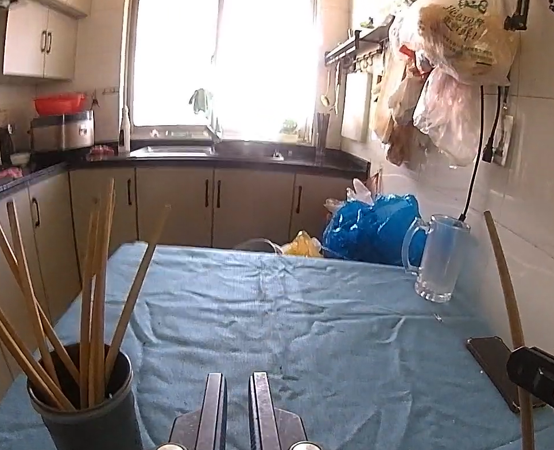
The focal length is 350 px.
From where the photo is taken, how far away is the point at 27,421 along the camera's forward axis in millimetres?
240

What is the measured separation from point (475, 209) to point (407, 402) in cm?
61.9

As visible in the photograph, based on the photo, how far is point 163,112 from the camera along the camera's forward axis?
2104mm

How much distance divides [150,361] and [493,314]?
723 mm

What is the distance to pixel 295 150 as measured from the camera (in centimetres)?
208.9

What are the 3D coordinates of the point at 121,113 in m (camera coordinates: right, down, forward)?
(-0.931, -0.728, 1.974)

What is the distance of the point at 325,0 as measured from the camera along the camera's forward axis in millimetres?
1865

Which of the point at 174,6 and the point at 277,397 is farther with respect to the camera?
the point at 174,6

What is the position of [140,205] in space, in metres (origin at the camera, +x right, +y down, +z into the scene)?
(-0.644, -0.110, 1.605)

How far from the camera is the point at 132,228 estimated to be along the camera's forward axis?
163.6 cm

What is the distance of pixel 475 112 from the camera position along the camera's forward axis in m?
0.76

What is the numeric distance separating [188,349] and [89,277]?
19.8cm

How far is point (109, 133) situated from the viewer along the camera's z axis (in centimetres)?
199.1

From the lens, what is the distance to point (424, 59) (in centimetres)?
83.5

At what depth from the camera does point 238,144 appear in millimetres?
1724

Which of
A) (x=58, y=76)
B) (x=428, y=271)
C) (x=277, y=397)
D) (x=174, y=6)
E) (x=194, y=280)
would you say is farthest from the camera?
(x=174, y=6)

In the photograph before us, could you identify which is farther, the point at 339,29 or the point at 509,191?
the point at 339,29

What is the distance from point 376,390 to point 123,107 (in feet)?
6.99

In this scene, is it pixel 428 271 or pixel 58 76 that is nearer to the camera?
pixel 428 271

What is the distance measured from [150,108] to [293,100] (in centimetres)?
89.5

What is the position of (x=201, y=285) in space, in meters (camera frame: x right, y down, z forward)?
(-0.124, 0.099, 0.569)

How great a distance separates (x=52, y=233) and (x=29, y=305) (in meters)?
1.43

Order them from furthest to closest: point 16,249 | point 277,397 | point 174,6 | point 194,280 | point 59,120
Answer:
point 174,6
point 59,120
point 194,280
point 277,397
point 16,249
